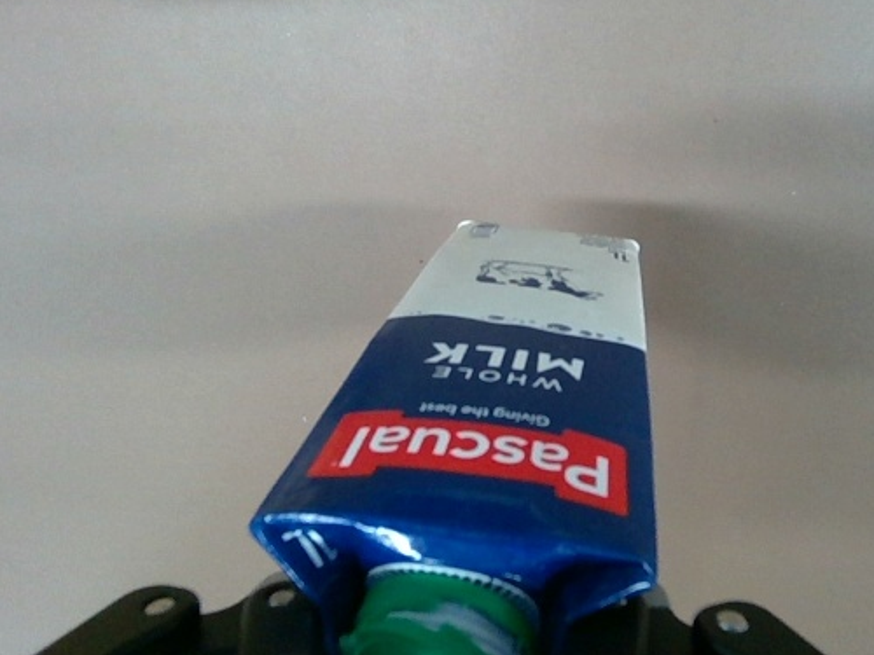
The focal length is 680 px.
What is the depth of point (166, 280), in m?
0.474
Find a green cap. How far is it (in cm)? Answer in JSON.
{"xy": [437, 650], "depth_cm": 9.7}
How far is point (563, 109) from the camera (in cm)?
41.5
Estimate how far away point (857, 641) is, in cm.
53.4
